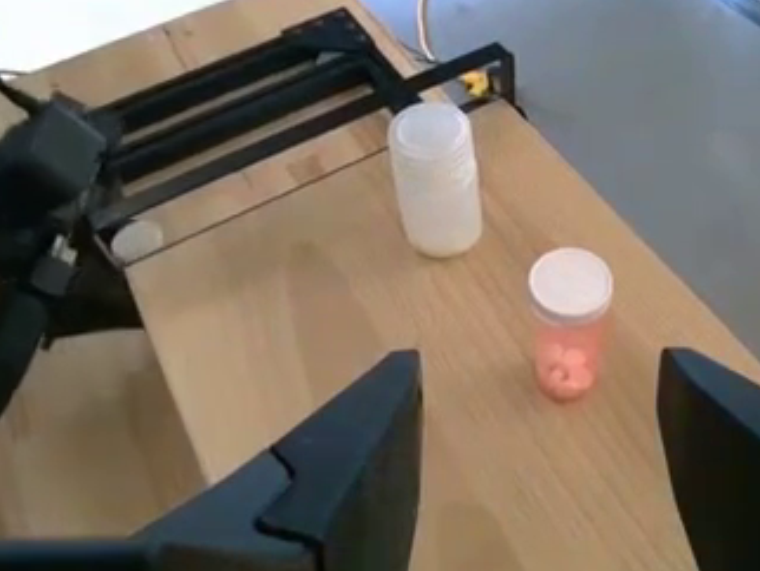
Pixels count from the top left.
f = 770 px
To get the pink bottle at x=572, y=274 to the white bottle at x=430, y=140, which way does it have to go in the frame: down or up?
up
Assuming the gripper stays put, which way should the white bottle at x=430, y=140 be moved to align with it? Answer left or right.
right
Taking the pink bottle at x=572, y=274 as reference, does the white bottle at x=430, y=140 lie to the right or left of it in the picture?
left
